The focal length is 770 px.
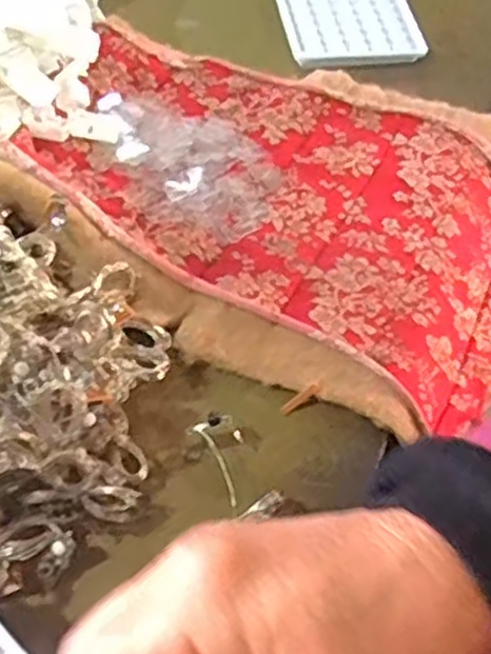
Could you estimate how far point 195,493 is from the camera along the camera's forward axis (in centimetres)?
35.5

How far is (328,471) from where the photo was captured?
0.359m

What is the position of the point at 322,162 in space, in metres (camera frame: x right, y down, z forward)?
(0.048, -0.101, 0.473)

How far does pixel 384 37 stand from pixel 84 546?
404 millimetres

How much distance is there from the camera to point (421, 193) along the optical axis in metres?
0.461

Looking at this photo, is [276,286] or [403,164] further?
[403,164]

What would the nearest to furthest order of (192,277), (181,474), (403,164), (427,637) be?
(427,637) → (181,474) → (192,277) → (403,164)

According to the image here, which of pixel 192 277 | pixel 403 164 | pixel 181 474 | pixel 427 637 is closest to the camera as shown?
pixel 427 637

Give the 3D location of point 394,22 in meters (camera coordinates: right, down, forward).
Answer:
(0.109, -0.223, 0.560)

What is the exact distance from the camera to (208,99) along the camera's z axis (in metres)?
0.497

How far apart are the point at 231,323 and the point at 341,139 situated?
0.161 metres

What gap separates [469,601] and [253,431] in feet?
0.624

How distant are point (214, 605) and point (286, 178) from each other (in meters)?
0.318

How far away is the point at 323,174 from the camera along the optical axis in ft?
1.532

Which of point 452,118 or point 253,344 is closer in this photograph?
point 253,344

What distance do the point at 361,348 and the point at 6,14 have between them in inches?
12.33

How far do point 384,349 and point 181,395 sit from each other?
10.6 cm

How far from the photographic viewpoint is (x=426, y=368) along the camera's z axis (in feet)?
1.299

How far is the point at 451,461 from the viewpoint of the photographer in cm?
22.0

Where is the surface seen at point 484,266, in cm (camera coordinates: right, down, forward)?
(14.3, -3.6, 45.5)

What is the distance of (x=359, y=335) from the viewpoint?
15.66 inches

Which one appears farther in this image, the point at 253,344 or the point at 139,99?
the point at 139,99

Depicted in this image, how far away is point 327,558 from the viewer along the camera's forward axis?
0.644ft
